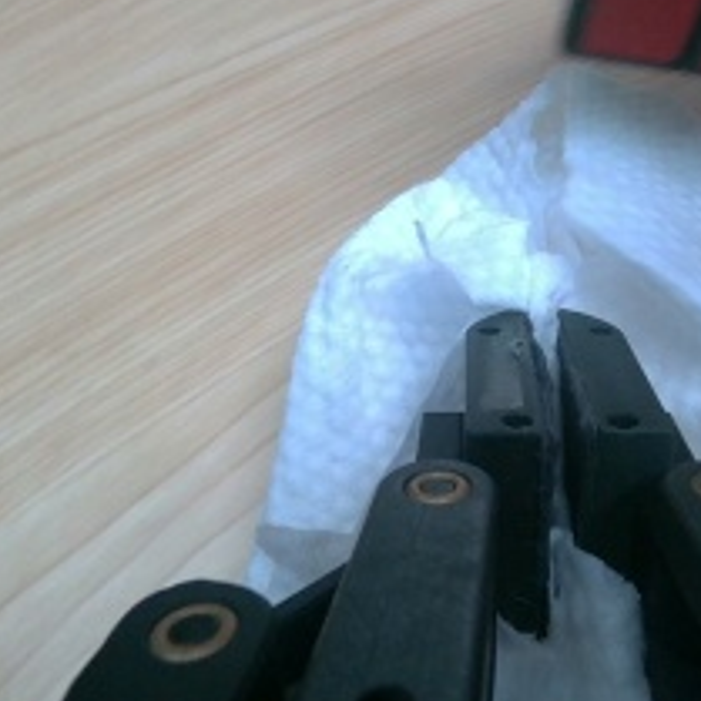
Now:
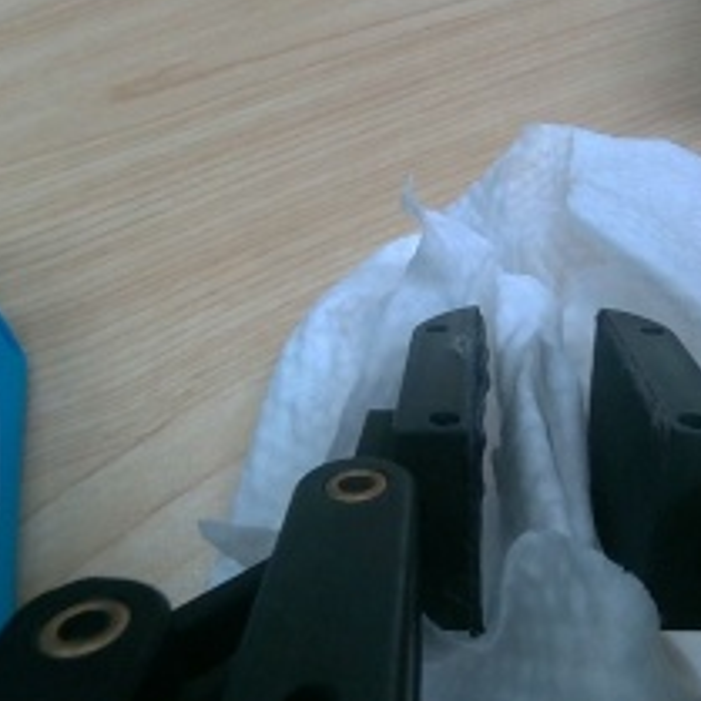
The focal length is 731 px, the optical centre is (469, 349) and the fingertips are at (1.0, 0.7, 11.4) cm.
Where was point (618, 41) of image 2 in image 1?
[413, 70]
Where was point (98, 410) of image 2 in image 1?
out of view
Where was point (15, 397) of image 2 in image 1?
out of view
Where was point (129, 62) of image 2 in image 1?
out of view
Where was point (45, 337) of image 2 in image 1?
out of view
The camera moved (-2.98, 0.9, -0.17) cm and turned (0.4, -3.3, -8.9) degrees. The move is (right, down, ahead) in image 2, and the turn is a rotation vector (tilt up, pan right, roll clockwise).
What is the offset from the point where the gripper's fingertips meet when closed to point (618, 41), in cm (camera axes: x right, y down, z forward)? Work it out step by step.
In image 1: (413, 70)
Lens distortion: small
Corrected for the turn = (413, 70) rotated by (-0.4, 3.3, 8.9) degrees = (498, 74)
Disparity in x = 498 - 618 = -120 px
Pixels from centre = 498 - 469 = 29 px
Depth = (focal length * move right - pixels from centre * move ahead) / disparity = (731 * (-2.98) - 29 * (-0.17)) / (-120) = (-2178.38 - (-4.93)) / (-120) = -2173.45 / (-120) = 18.1 cm
Right of the camera = (x - centre x) * depth / focal length = (618 - 469) * 18.1 / 731 = 3.7 cm
Down from the camera = (y - centre y) * depth / focal length = (41 - 349) * 18.1 / 731 = -7.6 cm
Offset = (right, down, depth) - fingertips = (3.7, -7.6, 18.1) - (1.0, 0.7, 11.4) = (2.7, -8.3, 6.7) cm
Would closing now pinch that exact spot? no
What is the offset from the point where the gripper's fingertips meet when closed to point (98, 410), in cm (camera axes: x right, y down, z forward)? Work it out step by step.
In image 1: out of view, so can't triangulate
Depth ~ 13.0 cm
Right of the camera = (x - centre x) * depth / focal length = (98 - 469) * 13.0 / 731 = -6.6 cm
Down from the camera = (y - centre y) * depth / focal length = (410 - 349) * 13.0 / 731 = 1.1 cm
Offset = (right, down, depth) - fingertips = (-6.6, 1.1, 13.0) - (1.0, 0.7, 11.4) = (-7.6, 0.4, 1.6) cm
Would closing now pinch that exact spot? no
